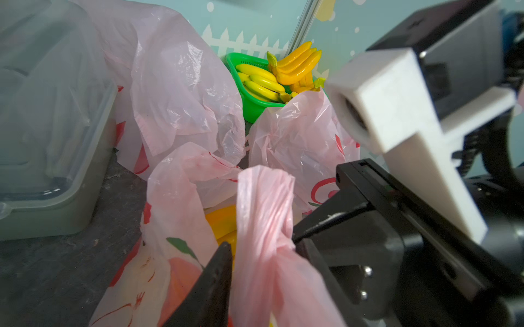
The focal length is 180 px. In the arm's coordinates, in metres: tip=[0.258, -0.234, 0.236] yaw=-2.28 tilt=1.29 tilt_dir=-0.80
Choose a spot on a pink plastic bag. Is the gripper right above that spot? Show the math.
Pink plastic bag: pixel (288, 132)
Spot straight below the gripper: (264, 261)
Gap right in the image ≈ 0.080 m
Gap up in the image ≈ 0.263 m
Image right, in the arm's axes = (cos(yaw), sin(yaw)) = (cos(-2.28), sin(-2.28)) = (-0.651, -0.759)
Image up, in the arm's axes = (-sin(yaw), cos(yaw)) = (0.759, -0.651)
Move = gap right × image right + gap up × image up = 0.080 × (-0.651, -0.759) + 0.263 × (0.759, -0.651) = (0.148, -0.232) m
Target = tip + move = (0.258, -0.234) + (0.148, -0.232) = (0.406, -0.466) m
Length of the move = √(0.148² + (-0.232)²) = 0.275 m
Lined up (within 0.02 m)? 0.275 ≥ 0.02, so no
